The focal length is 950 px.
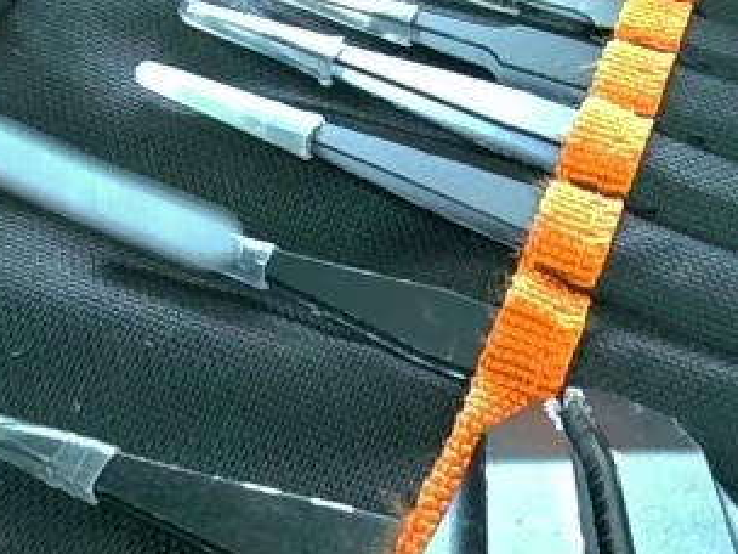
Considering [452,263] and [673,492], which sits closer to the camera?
[673,492]

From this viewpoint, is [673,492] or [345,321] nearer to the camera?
[673,492]

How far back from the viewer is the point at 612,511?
0.071m

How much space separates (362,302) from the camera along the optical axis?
0.386ft

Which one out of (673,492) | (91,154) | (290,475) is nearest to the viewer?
(673,492)

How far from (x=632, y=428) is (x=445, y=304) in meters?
0.037

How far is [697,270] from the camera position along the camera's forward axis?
4.54 inches

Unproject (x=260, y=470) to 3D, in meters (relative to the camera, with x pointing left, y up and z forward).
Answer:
(0.012, -0.022, 0.106)

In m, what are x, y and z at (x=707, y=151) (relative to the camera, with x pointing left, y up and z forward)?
(-0.047, 0.017, 0.129)

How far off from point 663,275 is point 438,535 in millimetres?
55

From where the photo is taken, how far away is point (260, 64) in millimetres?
138

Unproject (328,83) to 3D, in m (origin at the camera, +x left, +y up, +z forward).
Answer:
(0.005, 0.026, 0.134)

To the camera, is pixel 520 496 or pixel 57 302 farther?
pixel 57 302

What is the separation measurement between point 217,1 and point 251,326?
57 mm

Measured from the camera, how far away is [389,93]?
5.15 inches

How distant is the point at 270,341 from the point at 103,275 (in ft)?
0.075

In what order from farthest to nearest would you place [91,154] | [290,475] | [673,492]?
[91,154], [290,475], [673,492]

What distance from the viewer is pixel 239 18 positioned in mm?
139

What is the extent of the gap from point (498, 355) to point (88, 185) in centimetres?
5.8

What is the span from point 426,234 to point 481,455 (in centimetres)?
4.6

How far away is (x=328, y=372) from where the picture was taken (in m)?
0.112

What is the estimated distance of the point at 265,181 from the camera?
5.07 inches

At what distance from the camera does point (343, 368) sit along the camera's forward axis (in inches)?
4.43
